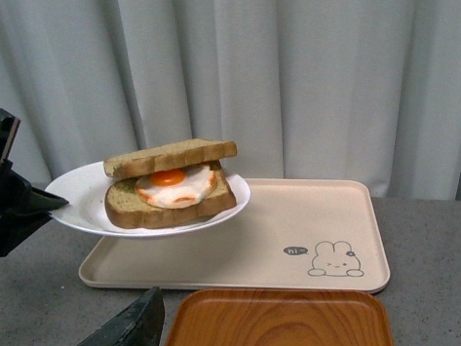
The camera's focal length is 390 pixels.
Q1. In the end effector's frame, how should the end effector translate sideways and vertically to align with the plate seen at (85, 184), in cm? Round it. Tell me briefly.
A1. The gripper should go 25 centimetres left and 14 centimetres down.

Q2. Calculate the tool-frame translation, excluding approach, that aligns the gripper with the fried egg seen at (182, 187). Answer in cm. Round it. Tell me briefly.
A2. You'd move 12 centimetres left and 12 centimetres down.

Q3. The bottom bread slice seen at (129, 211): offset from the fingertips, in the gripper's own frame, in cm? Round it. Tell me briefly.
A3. You'd move 16 centimetres left, 12 centimetres down and 25 centimetres forward.

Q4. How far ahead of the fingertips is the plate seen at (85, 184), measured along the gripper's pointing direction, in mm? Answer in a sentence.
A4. The fingertips would come level with the plate seen at (85, 184) after a forward move of 338 millimetres.

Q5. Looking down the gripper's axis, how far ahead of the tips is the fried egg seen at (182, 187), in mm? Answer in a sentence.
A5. Measured along the approach axis, the fingertips are short of the fried egg seen at (182, 187) by 293 millimetres.

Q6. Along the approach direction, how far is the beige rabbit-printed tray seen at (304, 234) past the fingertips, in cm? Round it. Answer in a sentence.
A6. Depth-wise, along the approach, the beige rabbit-printed tray seen at (304, 234) lies in front of the fingers by 38 centimetres.

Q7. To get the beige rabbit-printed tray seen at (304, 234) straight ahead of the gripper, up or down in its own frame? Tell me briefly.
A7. Move down.

